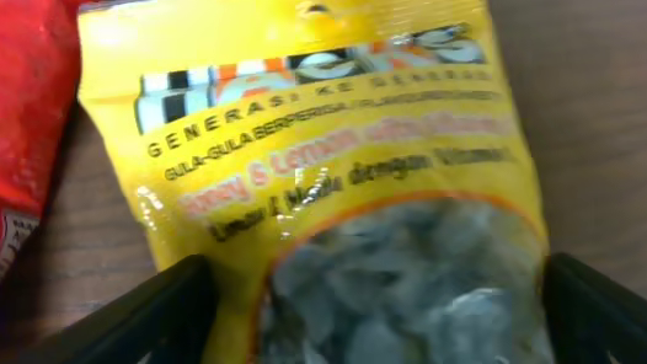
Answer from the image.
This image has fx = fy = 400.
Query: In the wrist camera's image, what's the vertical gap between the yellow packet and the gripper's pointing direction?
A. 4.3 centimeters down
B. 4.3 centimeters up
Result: B
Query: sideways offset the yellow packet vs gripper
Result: 1.6 centimeters to the left
